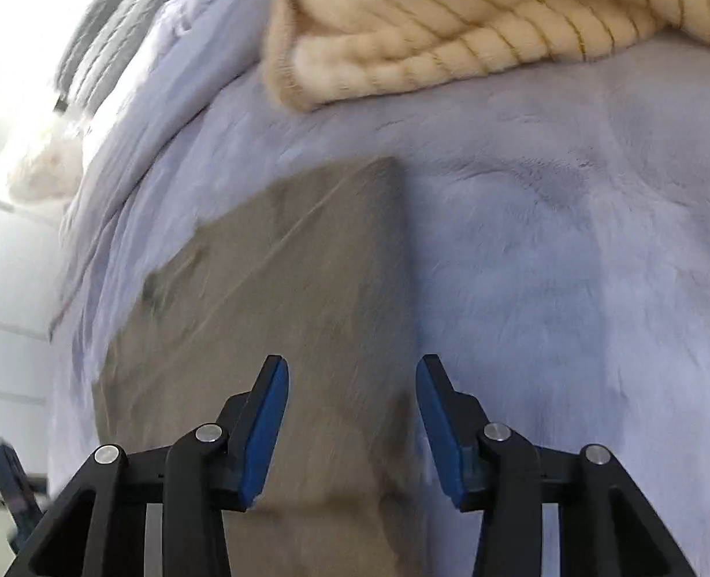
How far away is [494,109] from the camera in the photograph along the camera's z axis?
0.468 ft

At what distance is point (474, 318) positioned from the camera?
128 mm

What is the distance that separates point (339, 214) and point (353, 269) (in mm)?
31

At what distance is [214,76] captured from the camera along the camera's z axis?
36.5 cm

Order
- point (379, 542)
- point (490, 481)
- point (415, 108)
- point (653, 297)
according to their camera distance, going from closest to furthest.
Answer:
point (490, 481), point (653, 297), point (379, 542), point (415, 108)

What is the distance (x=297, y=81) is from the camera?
0.644ft

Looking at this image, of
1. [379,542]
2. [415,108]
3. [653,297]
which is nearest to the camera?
[653,297]

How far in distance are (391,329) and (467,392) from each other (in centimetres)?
4.1

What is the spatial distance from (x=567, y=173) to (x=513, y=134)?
31mm

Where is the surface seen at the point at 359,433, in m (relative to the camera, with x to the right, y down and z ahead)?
(0.002, 0.062, 0.143)

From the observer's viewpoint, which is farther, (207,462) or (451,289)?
(451,289)

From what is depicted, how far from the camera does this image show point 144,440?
0.900 feet

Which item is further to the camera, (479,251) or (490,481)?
(479,251)

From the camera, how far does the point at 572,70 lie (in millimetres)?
124

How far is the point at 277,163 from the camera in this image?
22.9 cm

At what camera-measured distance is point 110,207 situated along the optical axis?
1.714 feet

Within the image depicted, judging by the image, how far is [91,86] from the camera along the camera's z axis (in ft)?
3.596

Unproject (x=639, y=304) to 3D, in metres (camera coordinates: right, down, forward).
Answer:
(0.098, 0.007, 0.093)

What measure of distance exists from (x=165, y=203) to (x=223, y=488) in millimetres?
392

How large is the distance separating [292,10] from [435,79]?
0.125 metres

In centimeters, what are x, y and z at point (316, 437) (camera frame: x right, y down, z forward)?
(-1.8, 7.0, 15.6)

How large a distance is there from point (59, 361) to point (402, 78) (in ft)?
3.315
